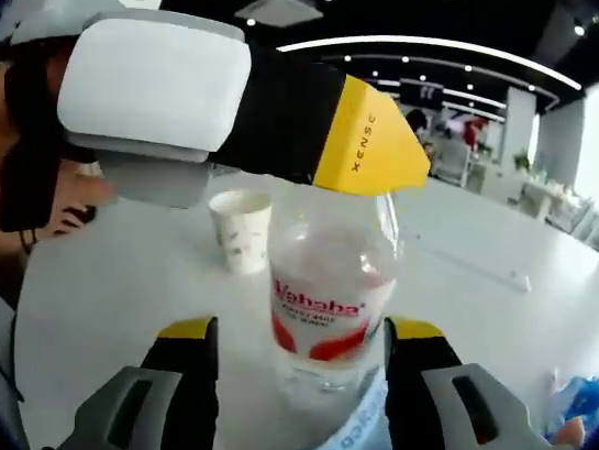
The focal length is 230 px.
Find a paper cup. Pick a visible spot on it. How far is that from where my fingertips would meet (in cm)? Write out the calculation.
Where the fingertips would meet: at (317, 313), depth ≈ 12.8 cm
Paper cup: at (240, 230), depth ≈ 23.2 cm
Ahead = object depth - fingertip depth = 23.2 - 12.8 = 10.4 cm
Right of the fingertips ≈ -7.0 cm
Down from the fingertips ≈ -4.2 cm
Total distance = √(ahead² + right² + down²) = √(10.4² + (-7.0)² + (-4.2)²) = 13.2 cm
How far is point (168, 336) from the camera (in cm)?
7.9
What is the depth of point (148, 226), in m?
0.343
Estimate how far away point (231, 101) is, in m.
0.037
